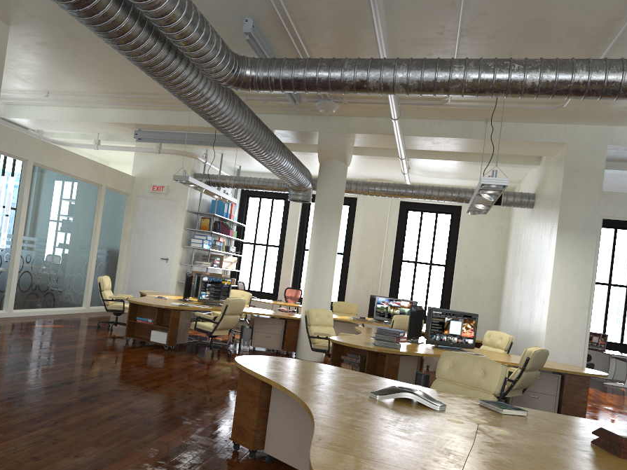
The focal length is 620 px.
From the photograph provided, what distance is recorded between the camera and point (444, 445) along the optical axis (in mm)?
3373

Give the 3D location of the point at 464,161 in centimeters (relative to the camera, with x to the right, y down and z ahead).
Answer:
(303, -151, 1374)

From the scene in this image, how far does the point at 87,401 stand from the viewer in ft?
19.0

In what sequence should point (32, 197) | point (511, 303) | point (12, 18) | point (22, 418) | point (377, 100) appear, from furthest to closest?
1. point (511, 303)
2. point (32, 197)
3. point (377, 100)
4. point (12, 18)
5. point (22, 418)

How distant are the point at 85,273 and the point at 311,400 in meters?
11.1

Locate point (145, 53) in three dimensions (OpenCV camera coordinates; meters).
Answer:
(-1.54, -1.68, 5.60)

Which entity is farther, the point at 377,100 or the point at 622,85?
the point at 377,100

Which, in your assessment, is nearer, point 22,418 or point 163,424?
point 22,418

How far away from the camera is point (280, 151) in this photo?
10.6 metres

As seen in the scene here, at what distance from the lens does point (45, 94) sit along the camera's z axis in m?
11.4

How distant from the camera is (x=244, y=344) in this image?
37.8ft

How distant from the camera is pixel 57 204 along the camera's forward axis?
40.4 ft

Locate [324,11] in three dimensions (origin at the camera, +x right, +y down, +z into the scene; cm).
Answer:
(11, -247, 707)

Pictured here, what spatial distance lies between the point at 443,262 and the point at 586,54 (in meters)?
18.0

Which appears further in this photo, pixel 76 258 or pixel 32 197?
pixel 76 258

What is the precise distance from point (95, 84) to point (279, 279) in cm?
941

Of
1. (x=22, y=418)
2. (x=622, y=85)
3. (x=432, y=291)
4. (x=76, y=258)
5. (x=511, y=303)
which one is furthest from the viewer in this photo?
(x=432, y=291)

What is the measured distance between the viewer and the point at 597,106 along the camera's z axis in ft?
32.3

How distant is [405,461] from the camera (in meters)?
2.91

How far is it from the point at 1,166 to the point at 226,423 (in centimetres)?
724

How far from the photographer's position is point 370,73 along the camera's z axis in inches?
245

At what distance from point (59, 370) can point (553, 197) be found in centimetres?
859

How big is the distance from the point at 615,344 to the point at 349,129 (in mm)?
9991
